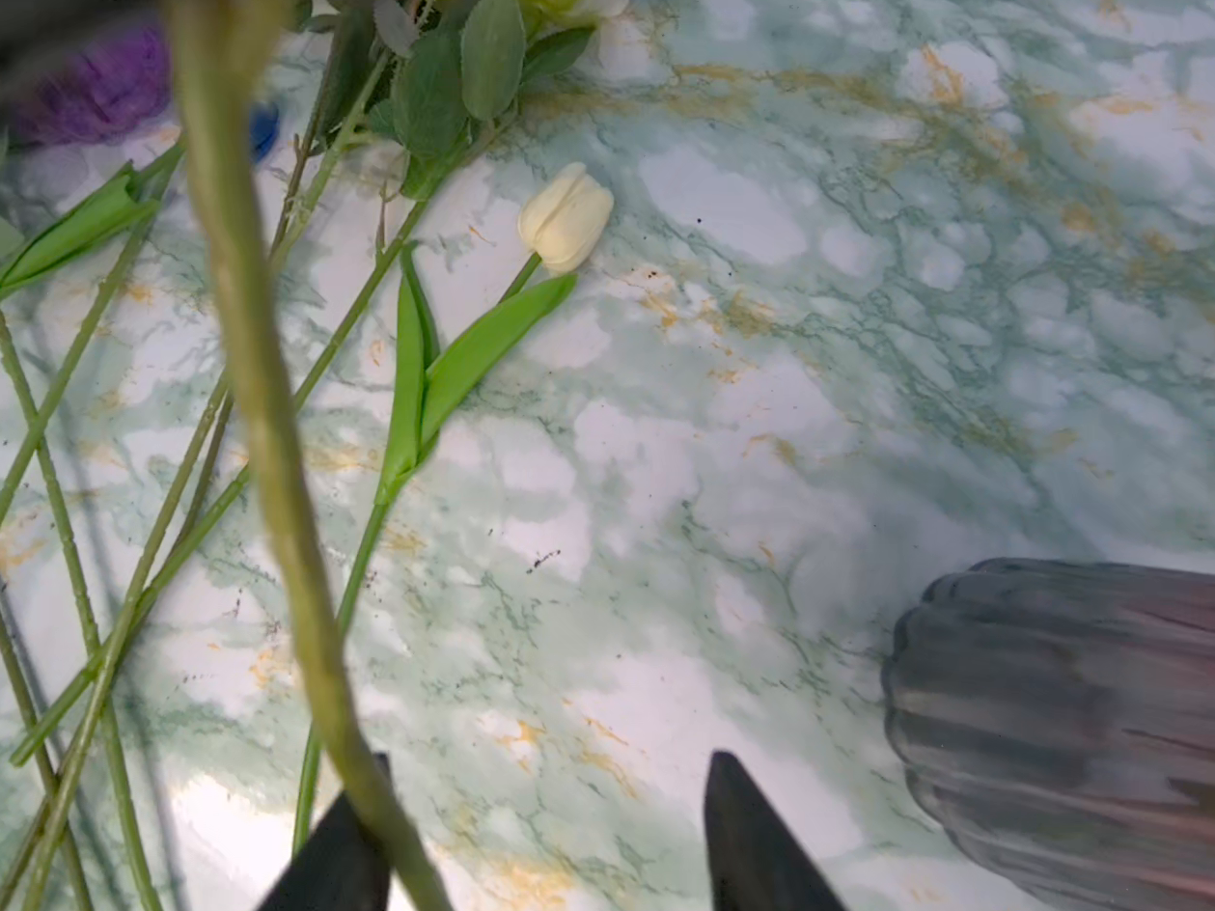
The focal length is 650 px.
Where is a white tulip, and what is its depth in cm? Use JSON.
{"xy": [564, 218], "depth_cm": 28.7}
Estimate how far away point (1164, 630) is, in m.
0.164
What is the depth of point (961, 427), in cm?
28.1
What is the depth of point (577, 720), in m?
0.253
